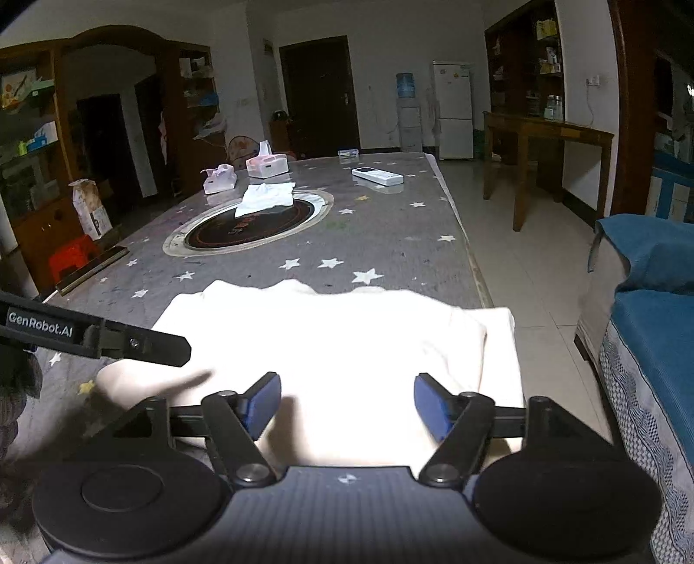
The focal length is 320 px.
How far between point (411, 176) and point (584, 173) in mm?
2261

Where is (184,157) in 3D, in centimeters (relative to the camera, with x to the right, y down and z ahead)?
(-193.4, -171.6, 325.2)

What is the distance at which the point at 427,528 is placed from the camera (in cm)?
4.1

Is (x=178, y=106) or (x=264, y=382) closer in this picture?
(x=264, y=382)

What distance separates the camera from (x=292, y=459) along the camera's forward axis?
0.458 ft

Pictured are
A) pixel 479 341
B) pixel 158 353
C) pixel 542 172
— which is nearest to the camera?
pixel 158 353

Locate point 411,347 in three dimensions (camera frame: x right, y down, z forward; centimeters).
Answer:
(3.9, 2.8, 19.0)

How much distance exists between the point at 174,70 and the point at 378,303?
4105mm

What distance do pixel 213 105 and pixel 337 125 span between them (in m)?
1.854

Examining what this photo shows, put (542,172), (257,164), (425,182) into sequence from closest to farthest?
(425,182) < (257,164) < (542,172)

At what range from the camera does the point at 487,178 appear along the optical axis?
251.8 centimetres

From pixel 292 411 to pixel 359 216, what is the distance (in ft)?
1.195

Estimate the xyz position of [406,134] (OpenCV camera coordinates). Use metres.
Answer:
(0.867, -2.403, 4.181)

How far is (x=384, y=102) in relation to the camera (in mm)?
4046

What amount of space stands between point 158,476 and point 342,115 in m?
5.026

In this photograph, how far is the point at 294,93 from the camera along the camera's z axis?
408.1cm

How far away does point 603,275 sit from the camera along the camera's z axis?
2.618 ft

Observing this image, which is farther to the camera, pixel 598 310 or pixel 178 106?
pixel 178 106

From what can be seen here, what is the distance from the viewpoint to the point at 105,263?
0.470m

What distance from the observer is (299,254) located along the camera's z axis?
0.384m

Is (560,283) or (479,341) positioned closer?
(479,341)

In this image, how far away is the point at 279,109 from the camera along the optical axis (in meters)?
4.109

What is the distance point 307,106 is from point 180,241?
4.622 m
